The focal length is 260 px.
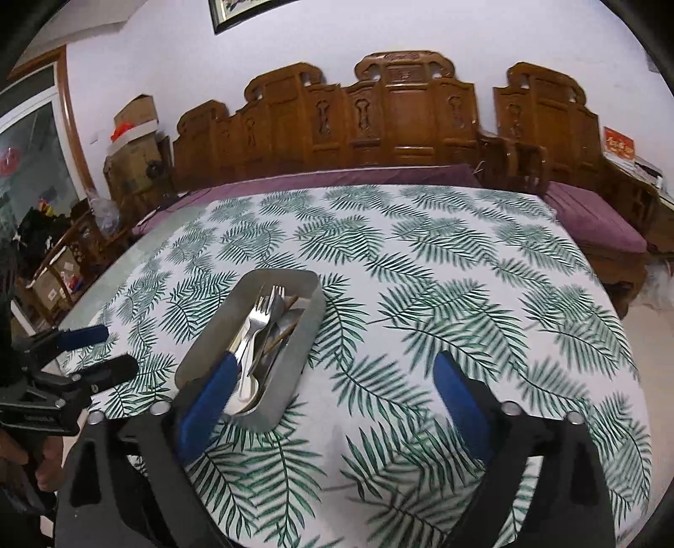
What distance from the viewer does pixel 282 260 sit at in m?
0.479

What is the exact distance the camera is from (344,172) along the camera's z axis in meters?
1.228

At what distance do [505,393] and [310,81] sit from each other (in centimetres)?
158.5

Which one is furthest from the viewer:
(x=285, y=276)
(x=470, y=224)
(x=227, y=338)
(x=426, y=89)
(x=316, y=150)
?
(x=316, y=150)

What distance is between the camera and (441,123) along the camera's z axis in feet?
3.413

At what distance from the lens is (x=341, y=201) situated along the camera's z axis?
65.2 cm

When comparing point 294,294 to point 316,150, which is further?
point 316,150

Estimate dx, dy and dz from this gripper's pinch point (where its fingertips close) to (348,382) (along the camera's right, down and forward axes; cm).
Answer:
(1.3, 7.1, 14.1)

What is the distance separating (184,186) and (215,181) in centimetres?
37.3

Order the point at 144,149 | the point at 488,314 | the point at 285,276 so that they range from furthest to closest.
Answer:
the point at 144,149 > the point at 285,276 > the point at 488,314

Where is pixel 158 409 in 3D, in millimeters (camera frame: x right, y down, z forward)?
(-62, 43, 67)

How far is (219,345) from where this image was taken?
1.038 ft

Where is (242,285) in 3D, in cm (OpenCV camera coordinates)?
(-13.5, 0.1, 36.0)

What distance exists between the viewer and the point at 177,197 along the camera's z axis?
1624 millimetres

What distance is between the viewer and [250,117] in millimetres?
1323

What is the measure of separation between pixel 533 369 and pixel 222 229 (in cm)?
74.6

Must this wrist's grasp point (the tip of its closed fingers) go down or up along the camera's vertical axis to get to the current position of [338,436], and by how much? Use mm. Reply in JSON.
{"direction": "down", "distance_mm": 113}

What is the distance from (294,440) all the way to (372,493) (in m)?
0.094

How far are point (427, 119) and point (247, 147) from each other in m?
1.088

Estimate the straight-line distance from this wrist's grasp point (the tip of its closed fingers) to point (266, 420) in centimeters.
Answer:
15.1

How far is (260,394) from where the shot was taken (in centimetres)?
25.5

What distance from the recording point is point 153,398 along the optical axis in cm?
27.6

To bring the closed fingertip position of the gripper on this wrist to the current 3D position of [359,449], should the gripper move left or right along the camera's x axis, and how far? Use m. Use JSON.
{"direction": "right", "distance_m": 0.022}

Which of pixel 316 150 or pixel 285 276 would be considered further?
pixel 316 150

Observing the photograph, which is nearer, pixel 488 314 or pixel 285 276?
pixel 488 314

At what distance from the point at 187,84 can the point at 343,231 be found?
193.6 centimetres

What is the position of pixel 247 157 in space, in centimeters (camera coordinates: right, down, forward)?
(-56.0, -81.1, 145.1)
